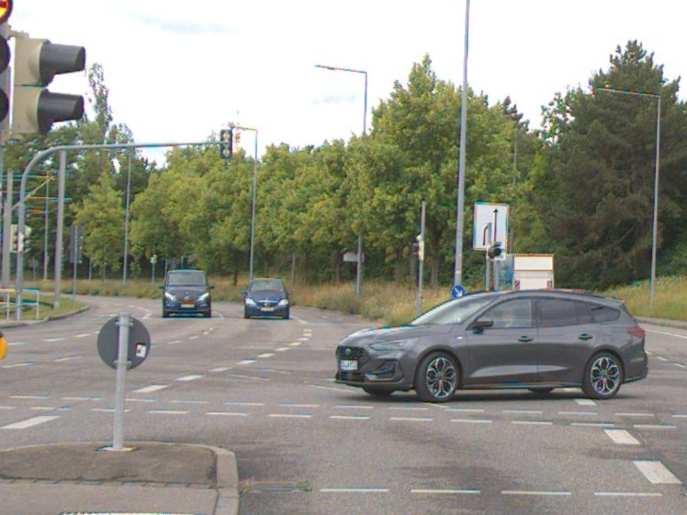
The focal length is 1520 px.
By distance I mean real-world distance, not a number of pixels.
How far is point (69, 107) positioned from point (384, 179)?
53.8m

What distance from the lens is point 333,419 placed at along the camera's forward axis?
17350mm

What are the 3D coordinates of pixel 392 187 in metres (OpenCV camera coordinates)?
(2.02, -2.74, 62.71)

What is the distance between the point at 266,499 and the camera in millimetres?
10910

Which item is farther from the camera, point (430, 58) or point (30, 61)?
point (430, 58)

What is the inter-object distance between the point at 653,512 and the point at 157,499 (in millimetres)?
3381

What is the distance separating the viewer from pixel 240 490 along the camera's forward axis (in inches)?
438

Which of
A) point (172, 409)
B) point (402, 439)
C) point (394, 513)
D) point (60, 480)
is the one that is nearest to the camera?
point (394, 513)

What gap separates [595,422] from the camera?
1728 cm

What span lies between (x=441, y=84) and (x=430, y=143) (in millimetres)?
2678

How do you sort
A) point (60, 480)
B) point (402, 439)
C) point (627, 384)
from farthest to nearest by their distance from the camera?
point (627, 384)
point (402, 439)
point (60, 480)

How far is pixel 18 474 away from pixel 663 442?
250 inches

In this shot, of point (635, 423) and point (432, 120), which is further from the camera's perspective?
point (432, 120)

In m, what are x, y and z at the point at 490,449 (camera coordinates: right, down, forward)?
(1.36, 1.69, 14.01)

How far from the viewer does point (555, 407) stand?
64.3ft

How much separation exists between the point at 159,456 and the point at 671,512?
4.23m

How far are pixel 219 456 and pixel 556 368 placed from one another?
9.45m

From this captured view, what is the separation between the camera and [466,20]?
144 feet

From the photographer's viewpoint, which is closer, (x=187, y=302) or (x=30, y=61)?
(x=30, y=61)

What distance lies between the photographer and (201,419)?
17.2 meters

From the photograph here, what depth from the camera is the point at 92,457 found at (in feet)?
40.0

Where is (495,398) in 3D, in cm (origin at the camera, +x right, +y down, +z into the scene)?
(209, 185, 2085)

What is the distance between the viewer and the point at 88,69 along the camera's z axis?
9.37 meters
